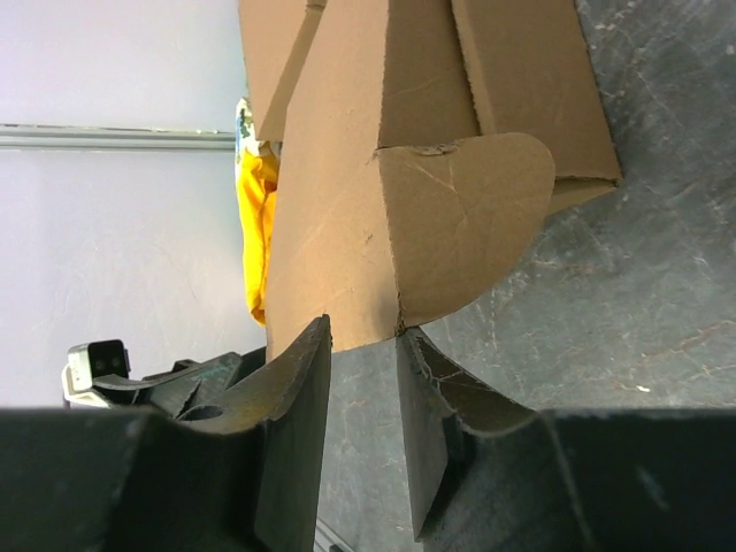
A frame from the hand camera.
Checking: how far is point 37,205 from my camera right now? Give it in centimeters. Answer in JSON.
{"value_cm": 78.0}

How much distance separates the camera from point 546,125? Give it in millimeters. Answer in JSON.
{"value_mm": 163}

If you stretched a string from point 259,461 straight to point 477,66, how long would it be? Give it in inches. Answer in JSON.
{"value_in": 6.0}

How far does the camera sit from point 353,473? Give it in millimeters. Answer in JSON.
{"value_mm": 525}

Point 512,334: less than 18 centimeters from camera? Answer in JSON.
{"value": false}

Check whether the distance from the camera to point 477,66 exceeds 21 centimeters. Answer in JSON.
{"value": false}

